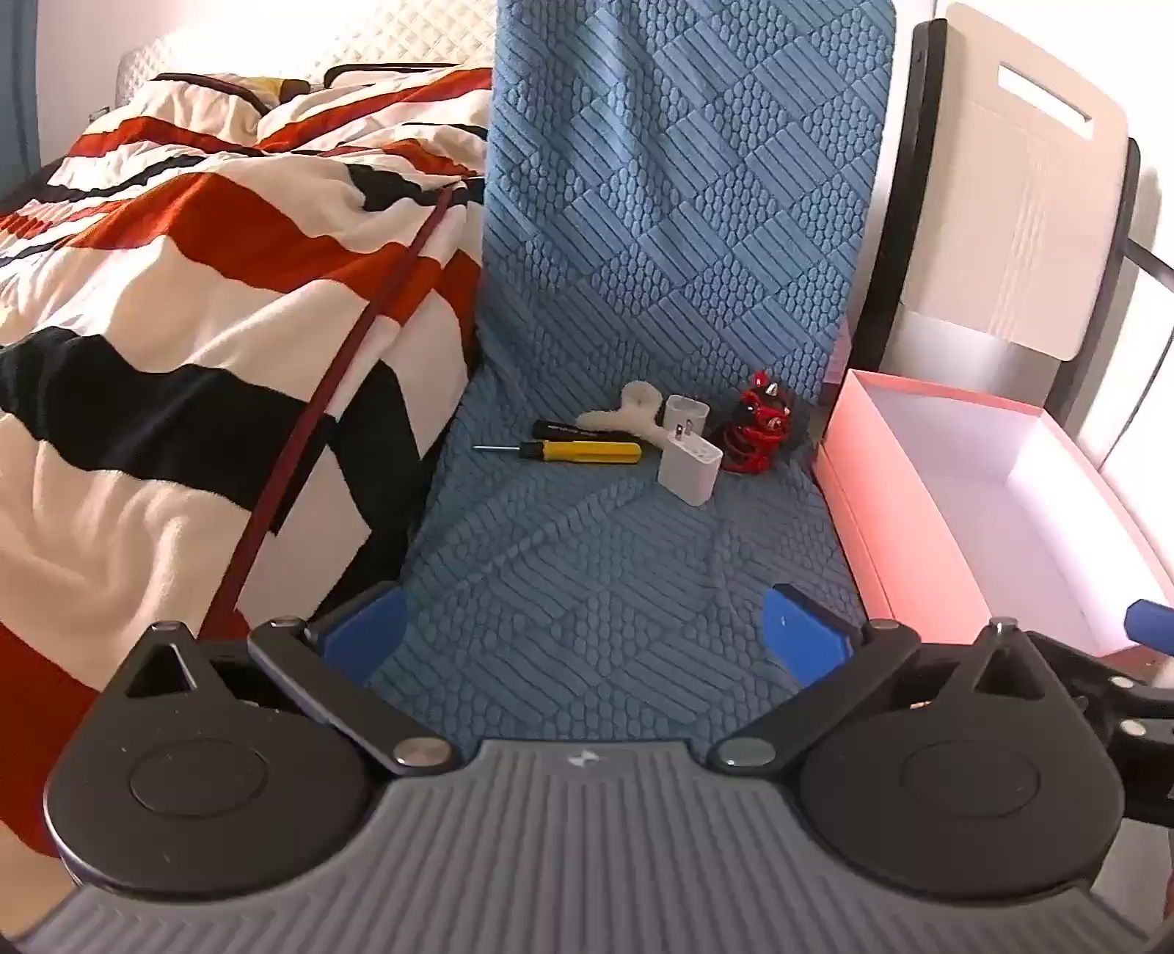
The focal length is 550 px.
With the red-and-black toy at pixel 756,428 as the goal, is the required motion of the yellow screwdriver at pixel 577,452 to the left or to the right in the image?
[1] right
[2] left
Answer: 1
Which is it in the photo: is the pink box at pixel 968,511 to the left or to the right of the blue quilted cover at pixel 682,157?
[1] left
[2] right
Answer: 2
The red-and-black toy at pixel 756,428 narrower than 120 mm?
[1] Yes
[2] No
Answer: 1
Which horizontal direction in the frame leads the white charger block at pixel 690,461 to the pink box at pixel 968,511?
[1] left
[2] right
Answer: 2
